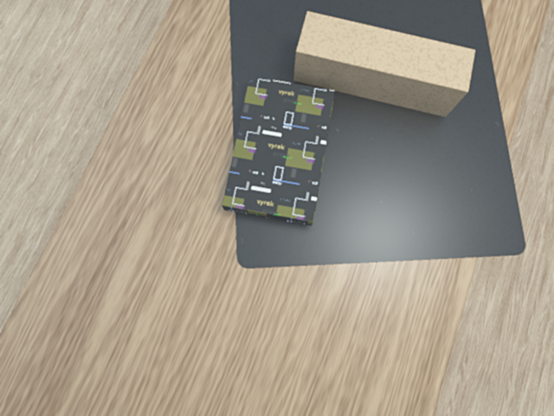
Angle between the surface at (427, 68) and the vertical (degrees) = 90
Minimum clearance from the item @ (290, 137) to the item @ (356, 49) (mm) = 16
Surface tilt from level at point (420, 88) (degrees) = 90
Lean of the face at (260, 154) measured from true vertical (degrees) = 90
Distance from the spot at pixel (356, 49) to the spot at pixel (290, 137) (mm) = 155
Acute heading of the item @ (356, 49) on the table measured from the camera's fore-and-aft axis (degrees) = 78
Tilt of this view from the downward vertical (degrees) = 13
